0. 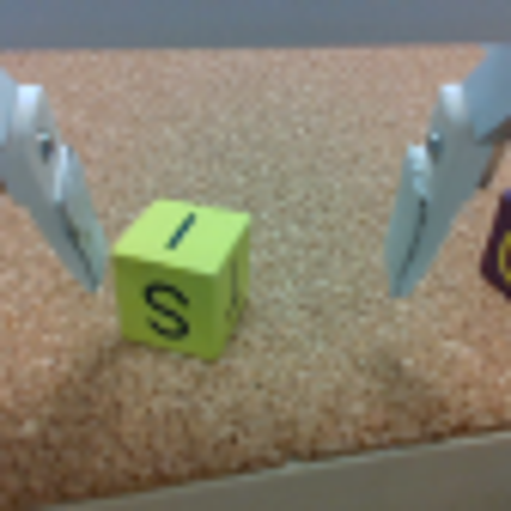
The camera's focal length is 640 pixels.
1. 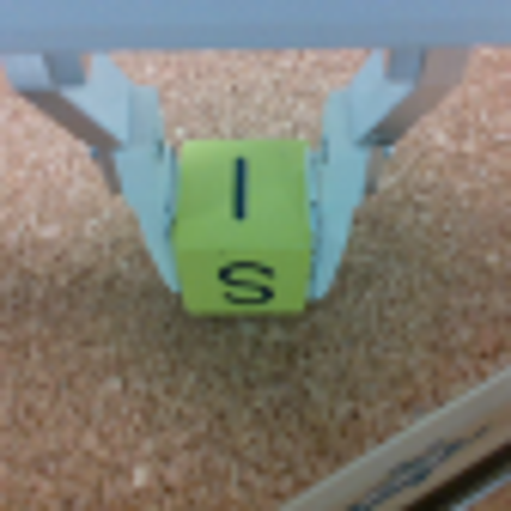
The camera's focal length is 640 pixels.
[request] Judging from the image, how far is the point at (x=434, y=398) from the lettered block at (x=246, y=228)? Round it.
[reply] roughly 7 cm
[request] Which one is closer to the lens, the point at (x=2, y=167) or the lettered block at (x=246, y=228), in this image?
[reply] That would be the lettered block at (x=246, y=228).
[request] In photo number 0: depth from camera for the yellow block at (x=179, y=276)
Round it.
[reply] Around 19 cm.
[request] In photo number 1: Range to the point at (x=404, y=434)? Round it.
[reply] Around 17 cm.
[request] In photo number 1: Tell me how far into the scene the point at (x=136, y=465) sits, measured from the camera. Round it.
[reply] It's about 16 cm away.
